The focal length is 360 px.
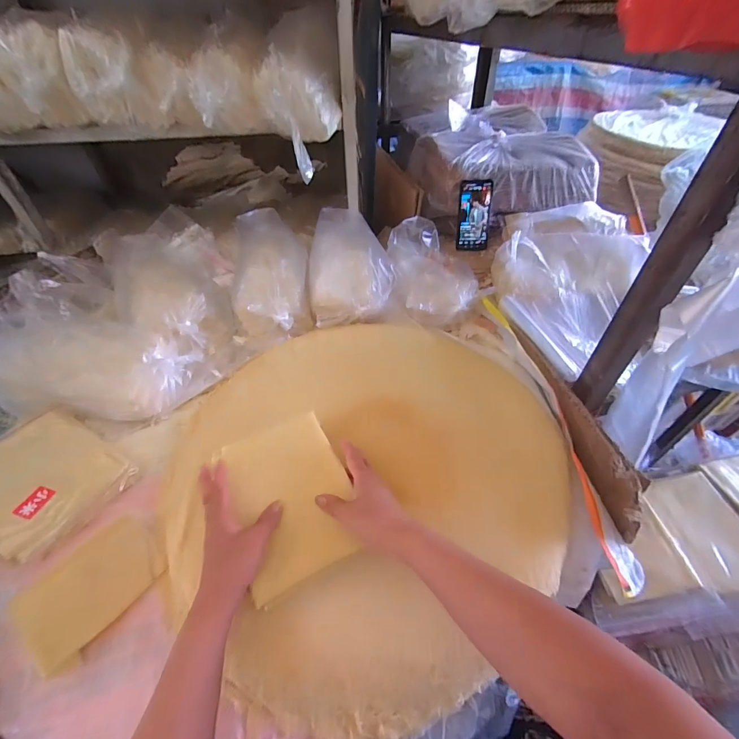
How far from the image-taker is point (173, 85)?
62.1 centimetres

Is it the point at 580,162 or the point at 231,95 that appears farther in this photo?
the point at 580,162

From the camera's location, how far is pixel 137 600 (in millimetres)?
413

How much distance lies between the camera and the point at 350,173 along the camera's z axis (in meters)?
0.795

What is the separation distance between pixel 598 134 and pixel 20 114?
6.247ft

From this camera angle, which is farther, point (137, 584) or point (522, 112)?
point (522, 112)

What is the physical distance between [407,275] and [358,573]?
0.566 meters

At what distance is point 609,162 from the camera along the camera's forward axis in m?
1.501

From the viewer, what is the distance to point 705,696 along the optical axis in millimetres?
669

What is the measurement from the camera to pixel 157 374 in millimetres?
593

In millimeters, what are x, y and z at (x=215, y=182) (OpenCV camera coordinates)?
(-644, -783, 1486)

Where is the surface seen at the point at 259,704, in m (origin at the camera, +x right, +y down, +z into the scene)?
(-0.112, 0.339, 0.359)

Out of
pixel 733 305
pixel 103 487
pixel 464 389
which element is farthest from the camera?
pixel 464 389

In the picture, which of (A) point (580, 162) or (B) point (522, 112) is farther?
(B) point (522, 112)

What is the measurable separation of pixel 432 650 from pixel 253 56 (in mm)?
917

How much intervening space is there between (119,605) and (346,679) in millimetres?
270

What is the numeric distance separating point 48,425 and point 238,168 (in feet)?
5.005

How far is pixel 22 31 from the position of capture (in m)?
0.562

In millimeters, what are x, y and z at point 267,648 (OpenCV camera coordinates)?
(-105, 288, 367)

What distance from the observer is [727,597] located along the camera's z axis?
2.050 ft

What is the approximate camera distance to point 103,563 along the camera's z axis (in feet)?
1.431

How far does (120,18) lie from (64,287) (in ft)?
1.638

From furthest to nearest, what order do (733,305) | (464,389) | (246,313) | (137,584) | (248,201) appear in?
1. (248,201)
2. (246,313)
3. (464,389)
4. (137,584)
5. (733,305)
